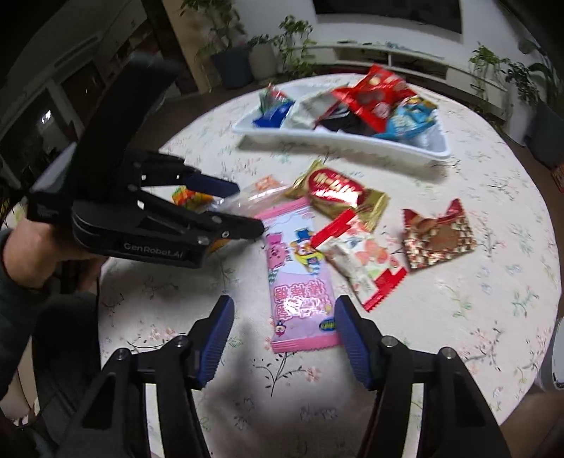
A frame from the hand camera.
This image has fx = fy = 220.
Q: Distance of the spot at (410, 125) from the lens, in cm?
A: 17.8
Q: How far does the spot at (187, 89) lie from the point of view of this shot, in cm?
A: 221.6
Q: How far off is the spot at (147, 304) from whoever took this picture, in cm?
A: 15.7
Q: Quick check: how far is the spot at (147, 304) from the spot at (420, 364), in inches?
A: 7.7
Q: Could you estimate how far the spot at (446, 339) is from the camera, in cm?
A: 10.1
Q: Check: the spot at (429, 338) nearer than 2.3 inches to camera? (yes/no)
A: No
